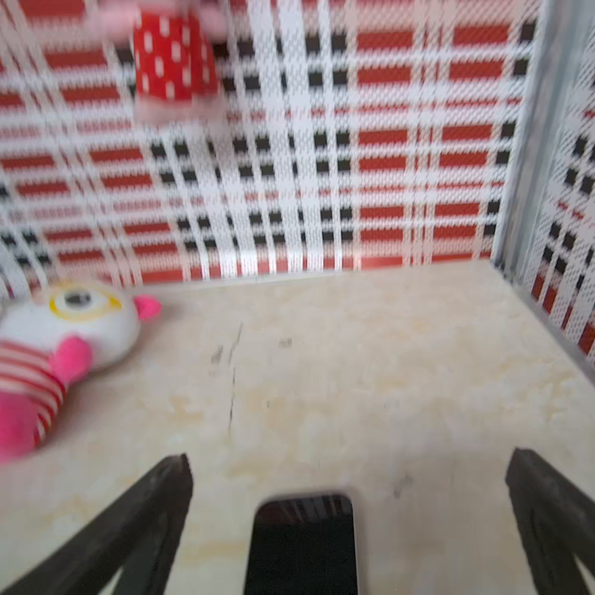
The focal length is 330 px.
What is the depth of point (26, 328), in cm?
30.7
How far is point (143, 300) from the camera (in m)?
0.387
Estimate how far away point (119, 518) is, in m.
0.070
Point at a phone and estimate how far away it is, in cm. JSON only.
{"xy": [303, 559], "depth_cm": 21.6}
